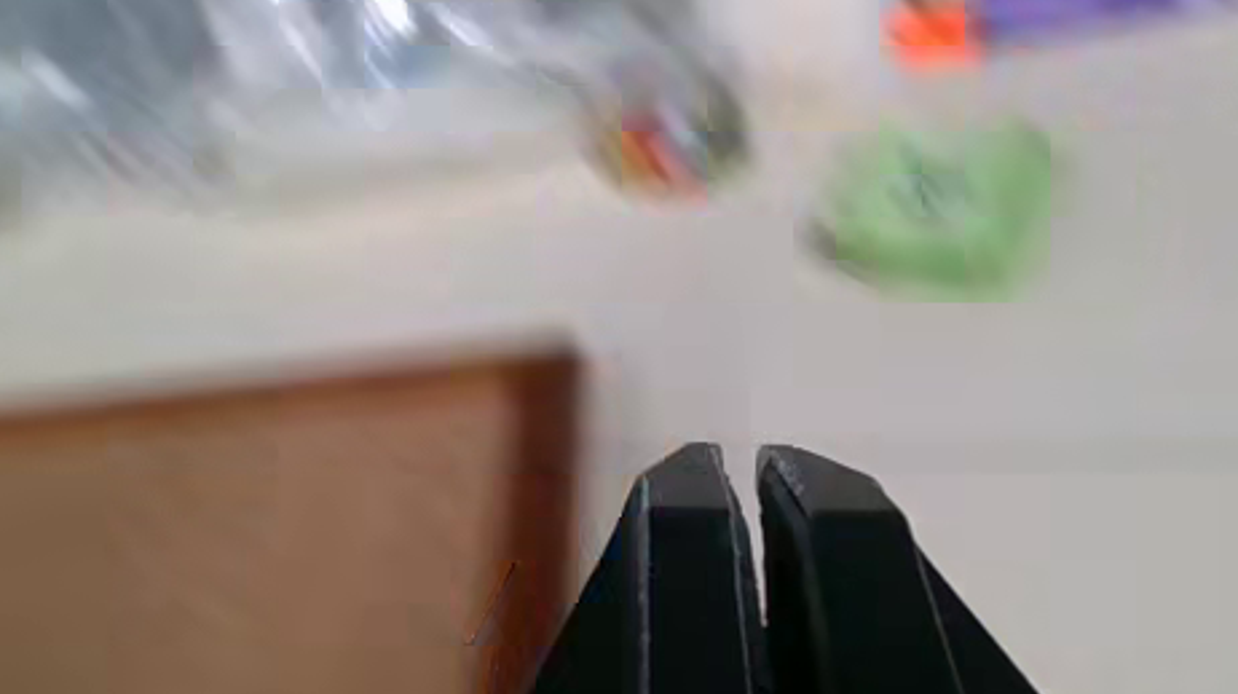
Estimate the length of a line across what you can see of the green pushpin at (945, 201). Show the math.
Physical size ≈ 6.5 cm
Opposite edges: (835, 182), (1041, 218)
Apparent size = √((1041 - 835)² + (218 - 182)²) = 209 px
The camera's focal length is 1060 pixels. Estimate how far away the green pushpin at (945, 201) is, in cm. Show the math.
Distance = focal length · physical size / apparent size = 1060 · 6.5 / 209 = 33.0 cm
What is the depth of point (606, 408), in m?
0.29
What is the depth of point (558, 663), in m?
0.07
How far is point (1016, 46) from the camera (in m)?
0.44
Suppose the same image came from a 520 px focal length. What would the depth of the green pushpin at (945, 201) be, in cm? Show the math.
Distance = focal length · physical size / apparent size = 520 · 6.5 / 209 = 16.2 cm
